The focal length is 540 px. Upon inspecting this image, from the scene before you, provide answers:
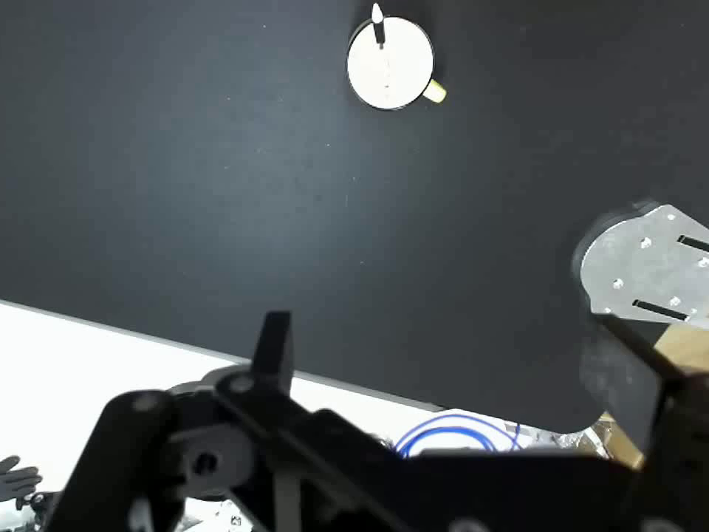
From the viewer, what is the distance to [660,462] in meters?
0.086

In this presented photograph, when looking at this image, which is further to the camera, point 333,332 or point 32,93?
point 333,332

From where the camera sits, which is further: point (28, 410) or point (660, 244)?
point (28, 410)

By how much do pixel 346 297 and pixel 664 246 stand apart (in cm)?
46.0

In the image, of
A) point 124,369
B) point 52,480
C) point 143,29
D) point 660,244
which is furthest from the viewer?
point 52,480

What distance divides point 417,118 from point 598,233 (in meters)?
0.310

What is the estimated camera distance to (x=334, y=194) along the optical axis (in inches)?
29.26

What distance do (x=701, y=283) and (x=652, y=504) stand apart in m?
0.884

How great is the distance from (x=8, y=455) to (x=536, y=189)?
0.987 metres

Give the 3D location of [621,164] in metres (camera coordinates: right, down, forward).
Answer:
(0.363, -0.138, 0.749)

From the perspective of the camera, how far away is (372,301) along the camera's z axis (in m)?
0.831

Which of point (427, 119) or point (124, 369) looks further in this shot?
point (124, 369)

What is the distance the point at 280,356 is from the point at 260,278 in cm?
68.1

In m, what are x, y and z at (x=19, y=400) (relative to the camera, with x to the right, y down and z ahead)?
(-0.554, 0.223, 0.880)

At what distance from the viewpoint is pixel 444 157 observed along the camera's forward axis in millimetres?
728

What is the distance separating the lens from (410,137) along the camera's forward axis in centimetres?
71.2

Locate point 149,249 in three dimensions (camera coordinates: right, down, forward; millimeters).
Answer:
(-292, -24, 765)

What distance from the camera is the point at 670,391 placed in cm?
12.3

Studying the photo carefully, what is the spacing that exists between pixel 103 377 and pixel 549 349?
2.389 feet

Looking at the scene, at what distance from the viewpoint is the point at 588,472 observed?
93mm

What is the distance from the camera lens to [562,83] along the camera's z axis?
2.266 feet

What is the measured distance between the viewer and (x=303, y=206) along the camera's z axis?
0.749 m

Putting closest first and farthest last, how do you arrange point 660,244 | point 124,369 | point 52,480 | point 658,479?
point 658,479
point 660,244
point 124,369
point 52,480
